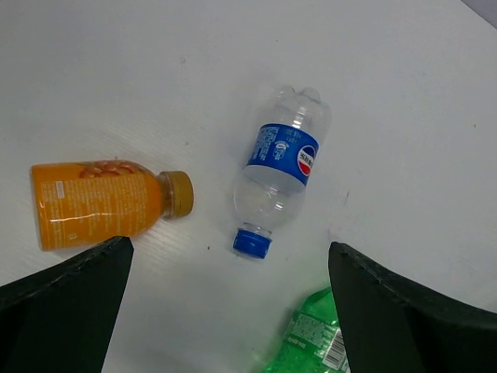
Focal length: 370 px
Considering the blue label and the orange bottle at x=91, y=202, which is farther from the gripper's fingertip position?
the blue label

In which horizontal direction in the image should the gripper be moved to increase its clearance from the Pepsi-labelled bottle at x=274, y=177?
left

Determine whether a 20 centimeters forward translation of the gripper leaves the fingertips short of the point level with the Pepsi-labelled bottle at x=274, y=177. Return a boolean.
false

